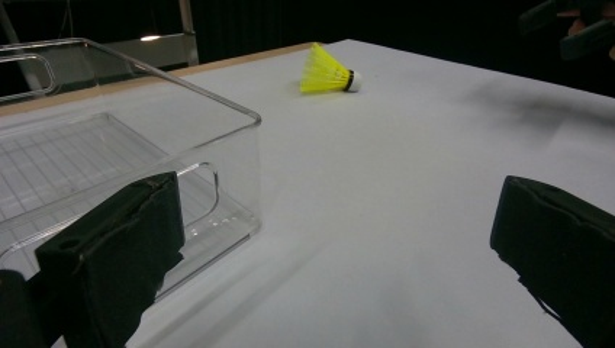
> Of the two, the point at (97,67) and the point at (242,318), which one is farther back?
The point at (97,67).
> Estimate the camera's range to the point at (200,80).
Approx. 44.2 cm.
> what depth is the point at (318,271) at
Approx. 18.5 cm.
